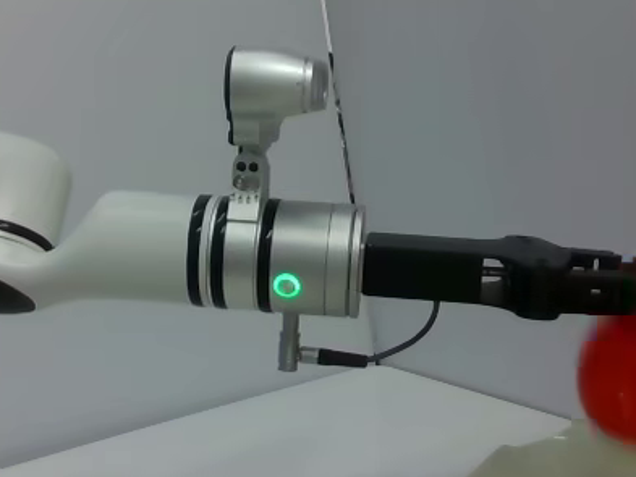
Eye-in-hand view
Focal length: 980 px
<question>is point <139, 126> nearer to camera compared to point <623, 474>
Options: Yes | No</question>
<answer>No</answer>
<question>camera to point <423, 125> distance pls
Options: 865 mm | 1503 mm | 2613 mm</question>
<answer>865 mm</answer>
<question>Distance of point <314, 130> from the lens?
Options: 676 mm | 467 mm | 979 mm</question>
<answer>979 mm</answer>
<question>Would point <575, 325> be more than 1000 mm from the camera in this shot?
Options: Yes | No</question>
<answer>No</answer>
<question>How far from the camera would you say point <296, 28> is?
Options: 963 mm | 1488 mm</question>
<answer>963 mm</answer>
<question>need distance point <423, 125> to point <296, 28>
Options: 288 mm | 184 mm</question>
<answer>184 mm</answer>
